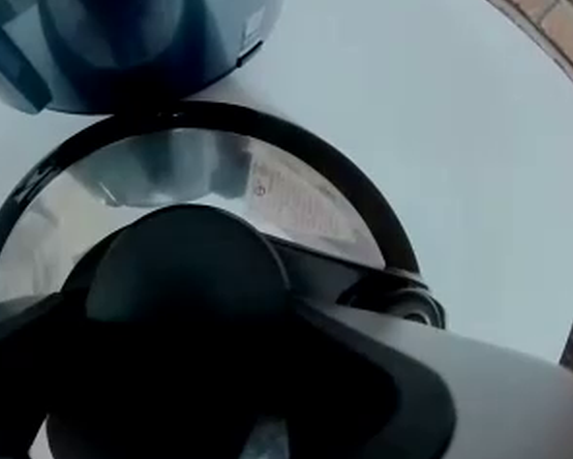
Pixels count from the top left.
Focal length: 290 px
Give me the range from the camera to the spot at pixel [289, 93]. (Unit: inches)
Roughly 8.0 inches
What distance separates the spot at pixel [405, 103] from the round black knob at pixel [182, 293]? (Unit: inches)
Roughly 8.7 inches
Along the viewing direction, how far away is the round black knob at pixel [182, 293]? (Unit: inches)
Roughly 3.7 inches
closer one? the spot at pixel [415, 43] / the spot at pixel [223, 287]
The spot at pixel [223, 287]
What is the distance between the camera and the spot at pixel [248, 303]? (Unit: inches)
Roughly 4.1 inches
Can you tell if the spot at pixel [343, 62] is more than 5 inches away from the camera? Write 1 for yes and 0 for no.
1
